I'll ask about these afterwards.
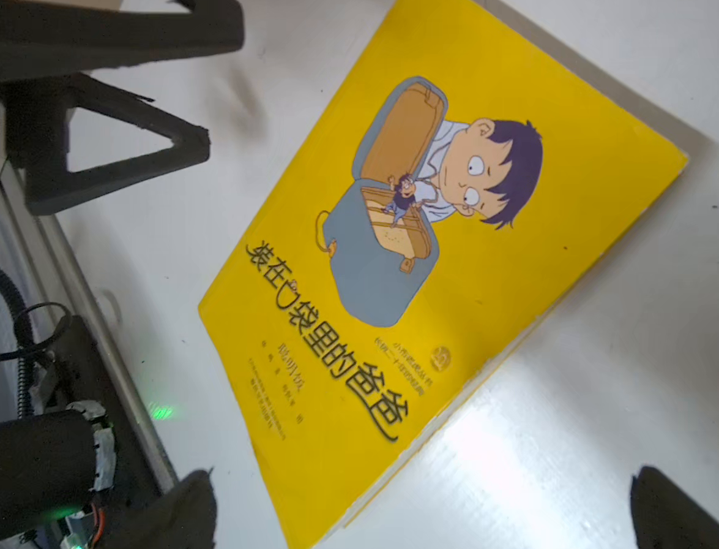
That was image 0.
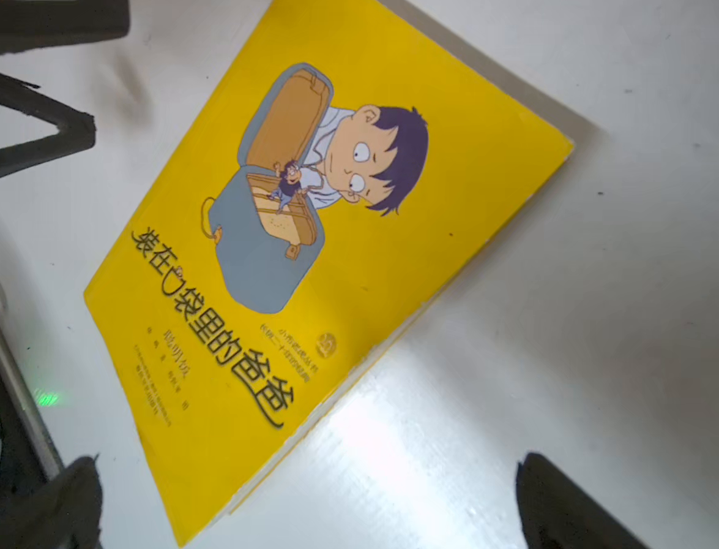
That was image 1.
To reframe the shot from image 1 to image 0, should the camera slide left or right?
left

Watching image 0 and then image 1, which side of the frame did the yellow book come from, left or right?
right

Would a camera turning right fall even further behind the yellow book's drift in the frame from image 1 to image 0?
no

